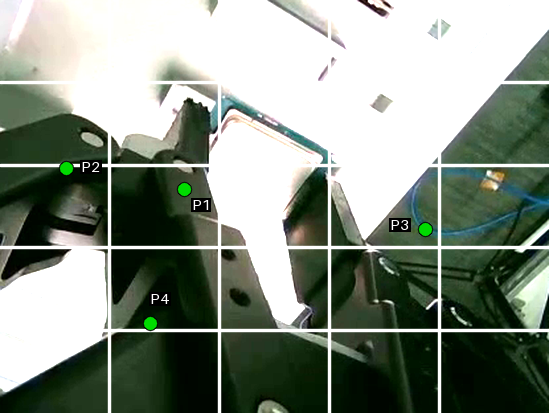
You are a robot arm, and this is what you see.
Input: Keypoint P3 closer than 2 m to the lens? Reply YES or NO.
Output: YES
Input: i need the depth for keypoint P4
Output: 0.080 m
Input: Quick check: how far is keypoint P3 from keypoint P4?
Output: 1.342 m
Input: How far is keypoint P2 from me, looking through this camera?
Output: 0.099 m
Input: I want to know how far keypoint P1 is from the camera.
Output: 0.108 m
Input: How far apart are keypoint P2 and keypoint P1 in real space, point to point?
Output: 0.024 m
